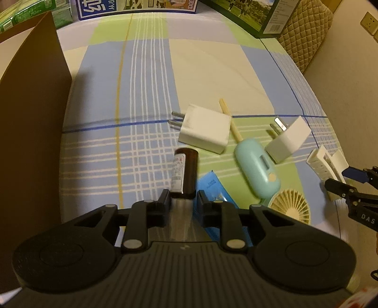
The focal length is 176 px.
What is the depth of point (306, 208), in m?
0.152
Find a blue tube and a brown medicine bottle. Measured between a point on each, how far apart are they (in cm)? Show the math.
Blue tube: at (215, 189), depth ≈ 17.6 cm
Brown medicine bottle: at (185, 171), depth ≈ 14.9 cm
Difference across the image ≈ 3.8 cm
Depth difference = 17.6 − 14.9 = 2.7 cm
Straight-line distance = √(difference across the image² + depth difference²) = √(3.8² + 2.7²) = 4.7 cm
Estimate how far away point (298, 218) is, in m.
0.144
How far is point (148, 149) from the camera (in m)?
0.187
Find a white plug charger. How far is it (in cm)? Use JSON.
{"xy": [205, 132], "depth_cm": 17.9}
